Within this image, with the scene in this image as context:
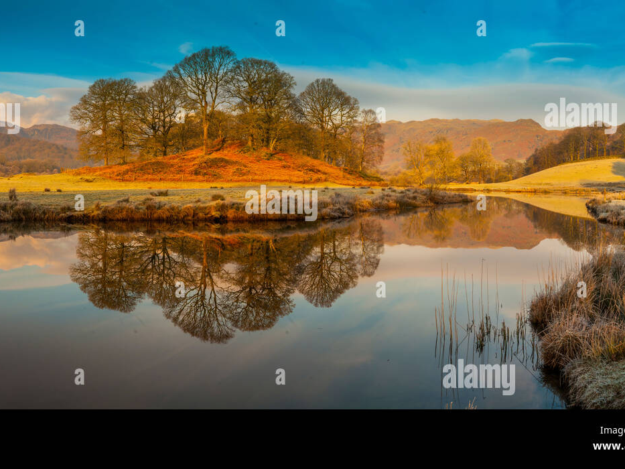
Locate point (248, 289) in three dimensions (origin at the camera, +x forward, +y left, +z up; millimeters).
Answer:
(7898, 1233, -1056)

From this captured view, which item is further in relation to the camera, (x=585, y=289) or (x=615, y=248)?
(x=615, y=248)

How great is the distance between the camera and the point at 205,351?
508 cm

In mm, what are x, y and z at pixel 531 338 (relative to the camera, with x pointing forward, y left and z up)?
(5820, -2914, -1395)

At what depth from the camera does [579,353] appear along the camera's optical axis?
4.82m

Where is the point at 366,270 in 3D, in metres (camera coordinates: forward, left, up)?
(10.14, -1.28, -0.86)

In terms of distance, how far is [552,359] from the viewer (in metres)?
4.95

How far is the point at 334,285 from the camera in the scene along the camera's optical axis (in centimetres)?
862

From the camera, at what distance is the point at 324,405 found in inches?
154

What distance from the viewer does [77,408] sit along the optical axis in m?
3.65

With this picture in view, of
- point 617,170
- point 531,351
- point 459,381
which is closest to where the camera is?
point 459,381

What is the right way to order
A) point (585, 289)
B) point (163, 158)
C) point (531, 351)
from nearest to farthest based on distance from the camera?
point (531, 351) → point (585, 289) → point (163, 158)

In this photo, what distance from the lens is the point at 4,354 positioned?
4774mm

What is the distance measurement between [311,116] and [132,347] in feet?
166

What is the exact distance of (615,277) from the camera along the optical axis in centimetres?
729

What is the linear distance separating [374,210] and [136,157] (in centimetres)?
3220

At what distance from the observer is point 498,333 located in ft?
19.2

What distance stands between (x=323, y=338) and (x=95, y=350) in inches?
114

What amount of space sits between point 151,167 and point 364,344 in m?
39.4

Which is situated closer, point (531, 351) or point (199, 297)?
point (531, 351)

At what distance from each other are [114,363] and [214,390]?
139 cm

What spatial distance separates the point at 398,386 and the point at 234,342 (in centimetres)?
221

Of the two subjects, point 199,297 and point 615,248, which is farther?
point 615,248
